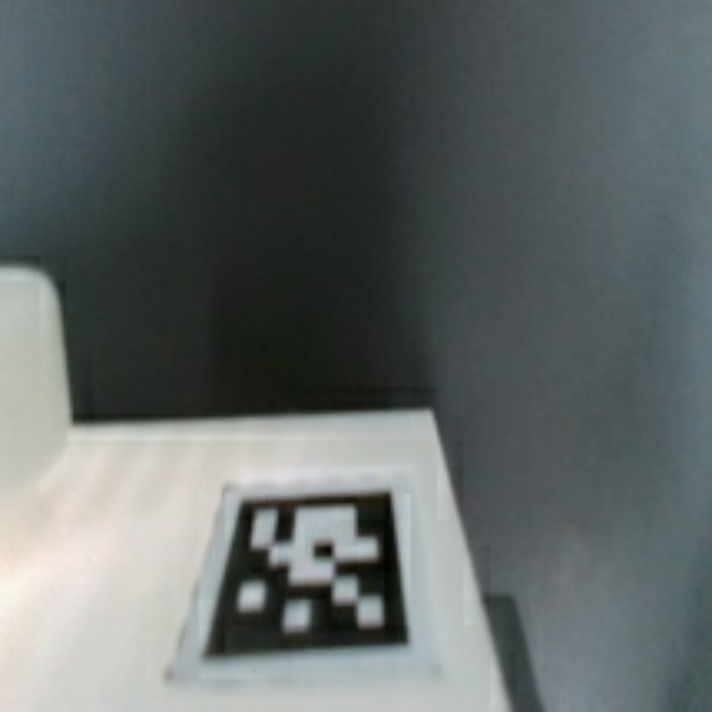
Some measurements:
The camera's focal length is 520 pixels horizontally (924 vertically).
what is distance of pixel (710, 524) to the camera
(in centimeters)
I'd say 9.7 centimeters.
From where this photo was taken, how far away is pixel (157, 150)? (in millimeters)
84 millimeters from the camera.
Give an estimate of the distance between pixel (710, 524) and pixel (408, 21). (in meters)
Roughly 0.076 meters in a straight line.
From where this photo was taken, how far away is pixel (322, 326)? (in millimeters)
Pixel (322, 326) sits about 89 millimeters away.
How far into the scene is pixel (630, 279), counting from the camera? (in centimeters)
The camera is 8.9 centimeters from pixel (630, 279).
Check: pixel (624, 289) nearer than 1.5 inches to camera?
no
